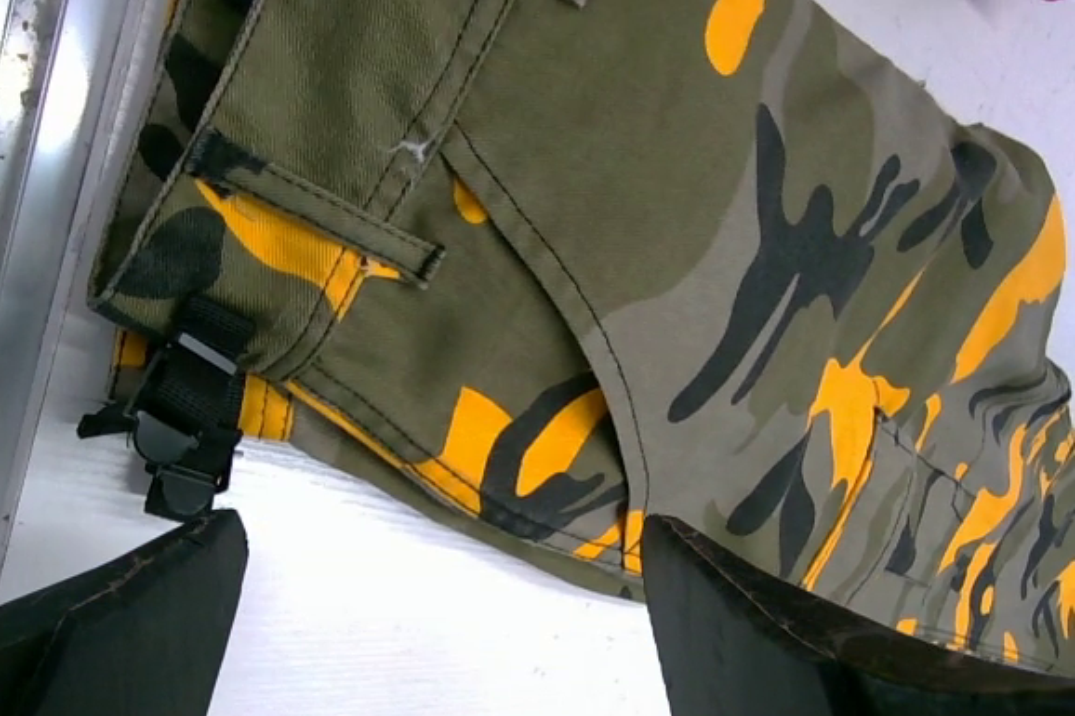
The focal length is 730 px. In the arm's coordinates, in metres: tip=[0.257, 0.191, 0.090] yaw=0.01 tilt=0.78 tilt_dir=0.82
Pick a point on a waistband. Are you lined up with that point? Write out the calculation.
Waistband: pixel (313, 238)
Spot straight below the gripper: (322, 449)
Gap right in the image ≈ -0.006 m
Gap up in the image ≈ 0.055 m
Image right, in the arm's axes = (cos(yaw), sin(yaw)) = (cos(0.01), sin(0.01)) = (1.000, 0.010)
Image up, in the arm's axes = (-sin(yaw), cos(yaw)) = (-0.010, 1.000)
Move = gap right × image right + gap up × image up = -0.006 × (1.000, 0.010) + 0.055 × (-0.010, 1.000) = (-0.007, 0.055) m
Goal = tip + move = (0.257, 0.191) + (-0.007, 0.055) = (0.250, 0.246) m
Length of the move = √((-0.007)² + 0.055²) = 0.055 m
Lined up (within 0.02 m)? 0.055 ≥ 0.02, so no
